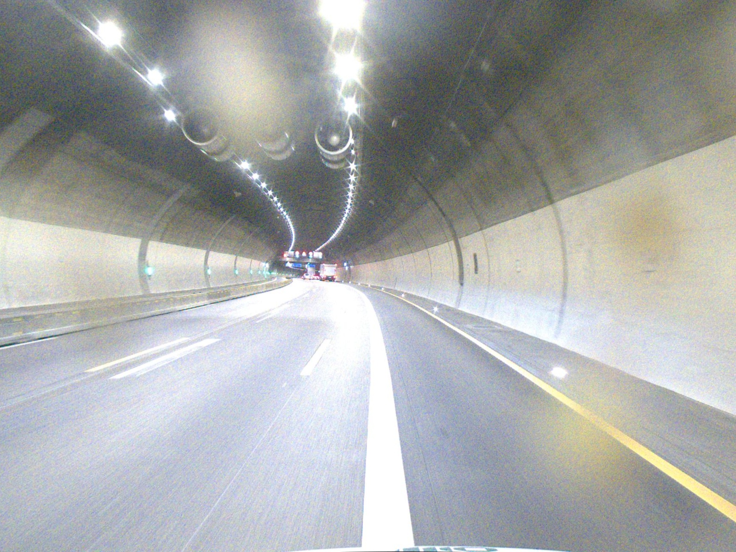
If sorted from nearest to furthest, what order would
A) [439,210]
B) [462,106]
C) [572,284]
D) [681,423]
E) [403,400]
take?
[681,423] → [403,400] → [572,284] → [462,106] → [439,210]

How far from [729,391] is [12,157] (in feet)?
73.0

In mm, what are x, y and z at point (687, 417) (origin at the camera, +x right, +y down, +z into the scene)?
(3309, 1399, 7574)

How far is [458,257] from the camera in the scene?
1351 inches

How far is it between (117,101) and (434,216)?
16196mm

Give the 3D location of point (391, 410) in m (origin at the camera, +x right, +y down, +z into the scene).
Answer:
(0.27, 1.44, 8.35)

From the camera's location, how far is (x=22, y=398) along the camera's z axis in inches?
367

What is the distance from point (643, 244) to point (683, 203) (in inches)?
68.4

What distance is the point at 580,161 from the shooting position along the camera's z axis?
1344 centimetres

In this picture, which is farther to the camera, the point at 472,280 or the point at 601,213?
the point at 472,280

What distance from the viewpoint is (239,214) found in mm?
63446

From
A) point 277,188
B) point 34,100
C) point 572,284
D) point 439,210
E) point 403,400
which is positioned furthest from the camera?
point 277,188

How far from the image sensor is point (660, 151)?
10151 mm

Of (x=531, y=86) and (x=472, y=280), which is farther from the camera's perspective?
(x=472, y=280)

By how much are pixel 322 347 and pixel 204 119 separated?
1761cm

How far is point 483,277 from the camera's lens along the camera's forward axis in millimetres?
27785

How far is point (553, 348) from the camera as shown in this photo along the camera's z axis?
14463mm

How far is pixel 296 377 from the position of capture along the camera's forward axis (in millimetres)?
10848

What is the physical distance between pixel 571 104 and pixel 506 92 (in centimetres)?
278

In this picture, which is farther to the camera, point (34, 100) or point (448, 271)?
point (448, 271)

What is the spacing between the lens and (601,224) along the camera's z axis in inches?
534

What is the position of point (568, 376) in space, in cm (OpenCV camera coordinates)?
(287, 138, 1054)

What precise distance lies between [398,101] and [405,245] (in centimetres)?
3570
